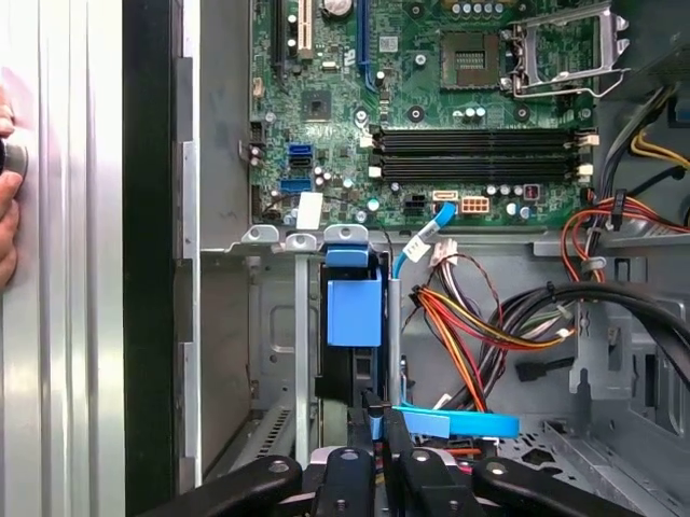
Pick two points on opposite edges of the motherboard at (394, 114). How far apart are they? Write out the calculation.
True span ≈ 24.3 cm
Edges: (250, 114), (594, 114)
Span in the image = 594 - 250 = 344 px
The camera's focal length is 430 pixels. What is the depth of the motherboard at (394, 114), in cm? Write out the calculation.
Distance = focal length · true span / span in the image = 430 · 24.3 / 344 = 30.4 cm
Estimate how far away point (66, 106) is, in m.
0.337
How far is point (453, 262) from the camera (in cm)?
29.6
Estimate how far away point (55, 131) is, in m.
0.337
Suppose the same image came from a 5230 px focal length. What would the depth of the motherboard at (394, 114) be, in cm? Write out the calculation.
Distance = focal length · true span / span in the image = 5230 · 24.3 / 344 = 369.4 cm
